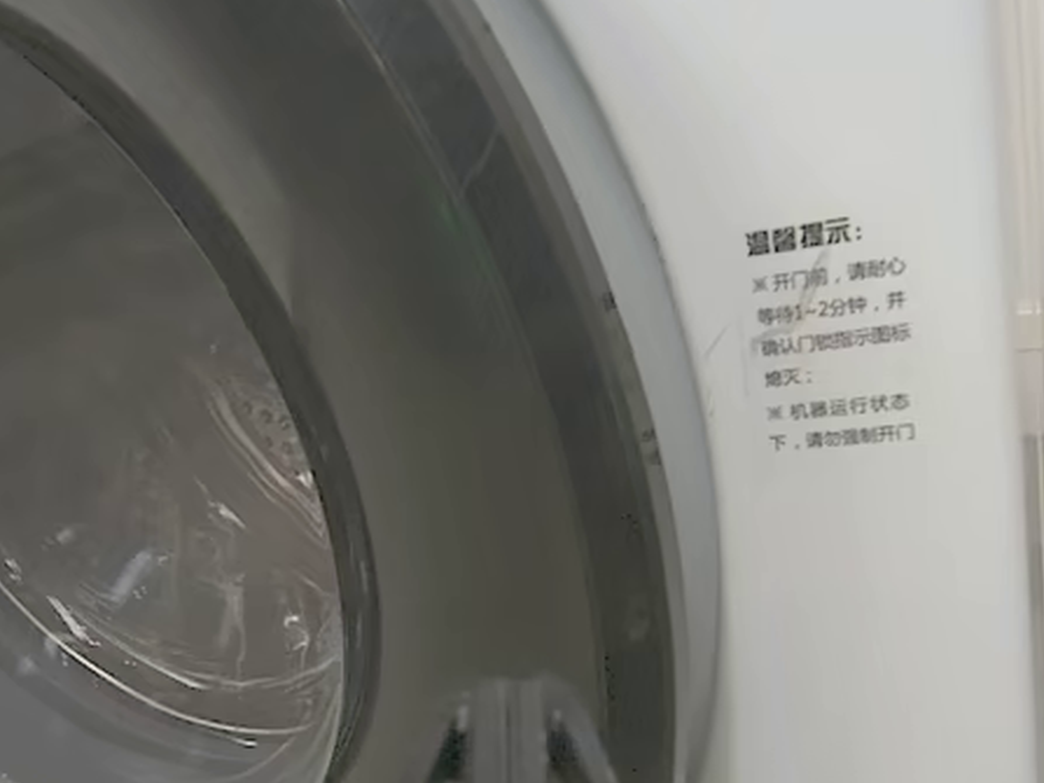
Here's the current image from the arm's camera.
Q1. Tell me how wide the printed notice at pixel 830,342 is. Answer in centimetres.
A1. 3.1

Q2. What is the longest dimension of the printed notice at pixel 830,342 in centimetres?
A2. 4.5

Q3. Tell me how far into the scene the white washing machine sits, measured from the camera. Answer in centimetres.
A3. 21.2

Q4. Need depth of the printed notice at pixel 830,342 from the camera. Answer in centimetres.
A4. 21.2

